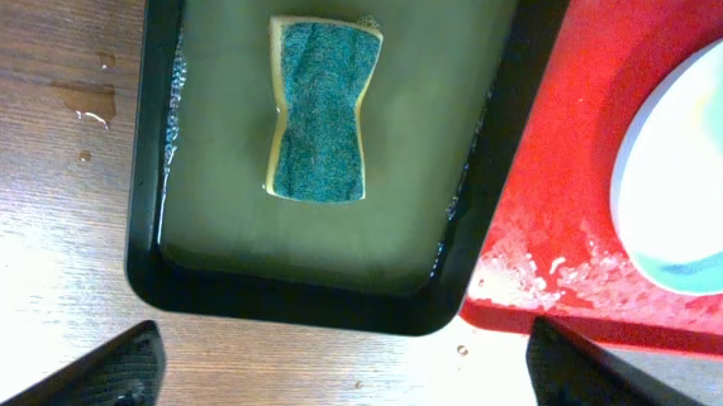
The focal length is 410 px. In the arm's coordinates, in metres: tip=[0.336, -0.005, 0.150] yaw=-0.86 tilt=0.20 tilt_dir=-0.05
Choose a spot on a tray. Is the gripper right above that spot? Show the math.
Tray: at (213, 291)
Where the gripper would land: (312, 185)
Gap right in the image: about -0.059 m
Gap up in the image: about -0.068 m
Image right, in the arm's axes = (cos(yaw), sin(yaw)) = (cos(-0.86), sin(-0.86)) = (0.652, -0.758)
Image up, in the arm's axes = (-sin(yaw), cos(yaw)) = (0.758, 0.652)
Move = gap right * image right + gap up * image up = -0.059 * (0.652, -0.758) + (-0.068) * (0.758, 0.652) = (-0.090, 0.000) m
Target = tip + move = (0.336, -0.005) + (-0.090, 0.000) = (0.246, -0.005) m
Length of the move = sqrt((-0.090)^2 + 0.000^2) = 0.090 m
Lined up (within 0.02 m)? 0.090 >= 0.02, so no
